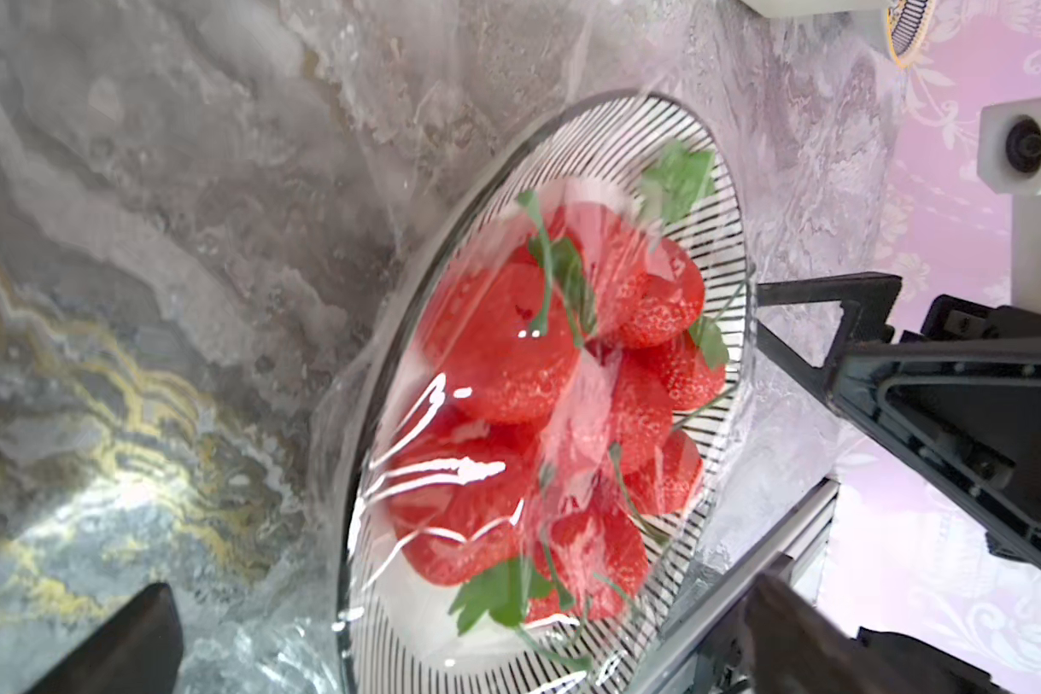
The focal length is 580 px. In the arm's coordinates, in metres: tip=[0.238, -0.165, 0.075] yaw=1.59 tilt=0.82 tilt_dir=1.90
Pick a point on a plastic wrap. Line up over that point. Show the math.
Plastic wrap: at (530, 471)
Going straight down, the gripper lands at: (274, 454)
Offset right in the image ≈ 0.048 m
Offset up in the image ≈ -0.008 m
Image right, in the arm's axes = (cos(yaw), sin(yaw)) = (cos(1.59), sin(1.59)) = (-0.019, 1.000)
Image up, in the arm's axes = (-sin(yaw), cos(yaw)) = (-1.000, -0.019)
Move = offset right × image right + offset up × image up = 0.048 × (-0.019, 1.000) + (-0.008) × (-1.000, -0.019) = (0.007, 0.048) m
New position = tip + move = (0.238, -0.165) + (0.007, 0.048) = (0.245, -0.117) m
Distance to move = √(0.007² + 0.048²) = 0.049 m
Lined up before the move (within 0.02 m)? 0.049 ≥ 0.02, so no
